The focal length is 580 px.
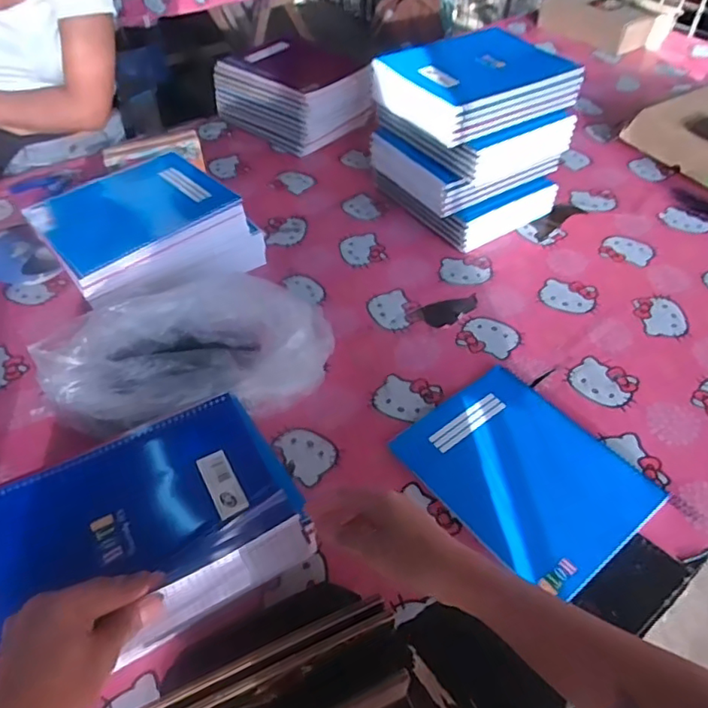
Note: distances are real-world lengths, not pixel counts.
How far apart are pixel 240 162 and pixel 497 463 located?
0.815 meters

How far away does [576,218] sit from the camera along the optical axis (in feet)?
3.401

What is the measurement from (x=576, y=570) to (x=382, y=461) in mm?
236

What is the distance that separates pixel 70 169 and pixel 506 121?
2.795ft

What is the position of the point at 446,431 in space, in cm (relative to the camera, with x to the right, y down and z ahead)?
(11.4, 9.5, 71.2)

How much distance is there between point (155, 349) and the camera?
753 millimetres

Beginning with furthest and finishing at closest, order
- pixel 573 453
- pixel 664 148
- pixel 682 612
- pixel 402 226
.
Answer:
pixel 682 612
pixel 664 148
pixel 402 226
pixel 573 453

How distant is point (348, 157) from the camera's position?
1.196m

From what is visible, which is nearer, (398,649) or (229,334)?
(398,649)

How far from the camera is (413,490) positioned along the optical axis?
0.661 meters

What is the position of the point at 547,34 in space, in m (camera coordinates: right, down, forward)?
(0.563, -0.930, 1.680)

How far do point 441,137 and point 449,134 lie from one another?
0.018 metres

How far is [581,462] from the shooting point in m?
0.666

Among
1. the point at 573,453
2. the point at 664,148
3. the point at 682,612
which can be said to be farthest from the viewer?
the point at 682,612

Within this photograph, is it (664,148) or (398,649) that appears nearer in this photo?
(398,649)

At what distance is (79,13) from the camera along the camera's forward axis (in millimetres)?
1006

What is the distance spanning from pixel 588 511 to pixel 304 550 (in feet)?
1.068

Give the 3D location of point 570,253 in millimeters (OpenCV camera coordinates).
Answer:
(365, -169, 973)

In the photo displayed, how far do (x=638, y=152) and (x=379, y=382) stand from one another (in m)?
0.805

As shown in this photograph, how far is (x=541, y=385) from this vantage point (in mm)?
778

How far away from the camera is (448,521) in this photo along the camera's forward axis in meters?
0.642

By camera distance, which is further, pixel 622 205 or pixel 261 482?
pixel 622 205

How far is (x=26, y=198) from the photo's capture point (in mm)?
1089
